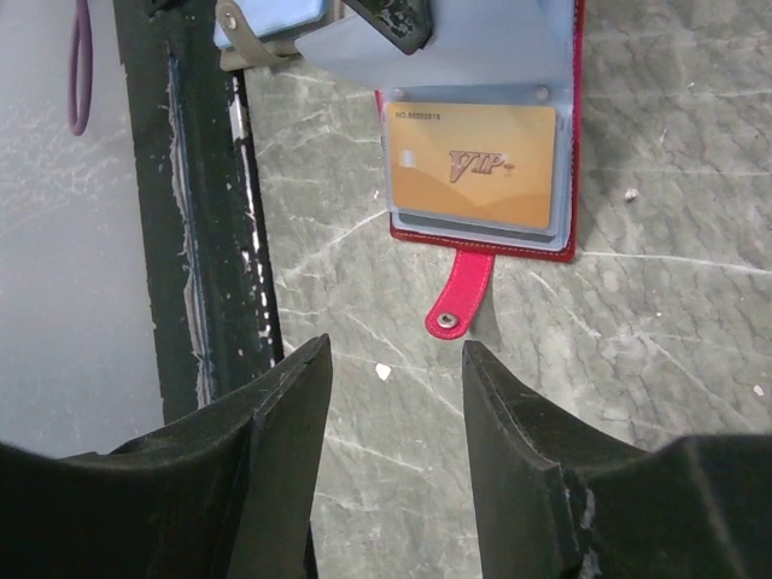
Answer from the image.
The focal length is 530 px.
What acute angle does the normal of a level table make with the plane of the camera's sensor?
58°
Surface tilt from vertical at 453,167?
64°
